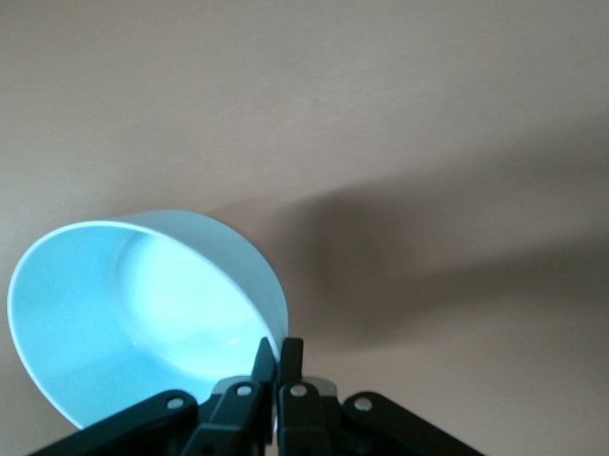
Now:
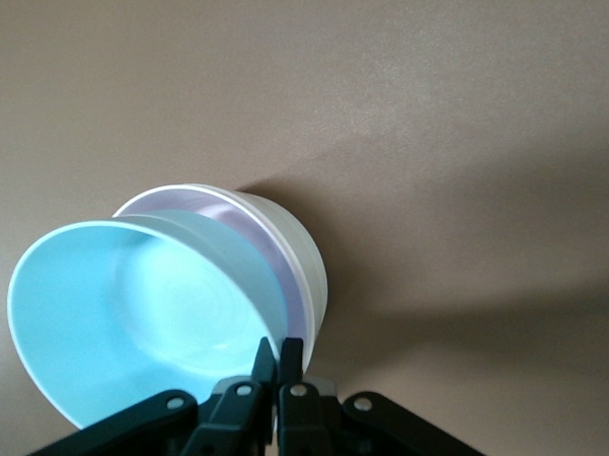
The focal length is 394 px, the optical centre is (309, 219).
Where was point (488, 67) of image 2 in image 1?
[329, 167]
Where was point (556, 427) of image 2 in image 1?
[366, 378]
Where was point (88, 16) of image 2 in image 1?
[69, 84]
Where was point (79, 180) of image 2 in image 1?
[60, 201]
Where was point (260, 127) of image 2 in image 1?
[194, 182]
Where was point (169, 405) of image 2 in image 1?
on the gripper
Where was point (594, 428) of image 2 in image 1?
[384, 377]
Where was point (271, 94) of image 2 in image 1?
[201, 162]
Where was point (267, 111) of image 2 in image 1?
[198, 173]
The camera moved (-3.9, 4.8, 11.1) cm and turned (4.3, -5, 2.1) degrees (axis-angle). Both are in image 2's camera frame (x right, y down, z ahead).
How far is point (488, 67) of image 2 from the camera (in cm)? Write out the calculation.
In image 1: (329, 167)
Lens distortion: small
Without the rotation = (329, 167) rotated by (-4.3, 5, -2.1) degrees = (362, 195)
Shift in y = 195 − 67 = 128 px
Pixels from centre = 195 − 219 = -24 px
Depth = (focal length × move down − pixels from centre × move ahead) / shift = (394 × 4.8 − (-24) × 11.1) / 128 = (1891.2 − (-266.4)) / 128 = 2157.6 / 128 = 16.9 cm
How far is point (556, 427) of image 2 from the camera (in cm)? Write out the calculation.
In image 1: (366, 378)
Lens distortion: small
Without the rotation = (366, 378) rotated by (-4.3, 5, -2.1) degrees = (411, 414)
Shift in x = 411 − 556 = -145 px
Pixels from centre = 411 − 309 = 102 px
Depth = (focal length × move right − pixels from centre × move ahead) / shift = (394 × (-3.9) − 102 × 11.1) / (-145) = (-1536.6 − 1132.2) / (-145) = -2668.8 / (-145) = 18.4 cm
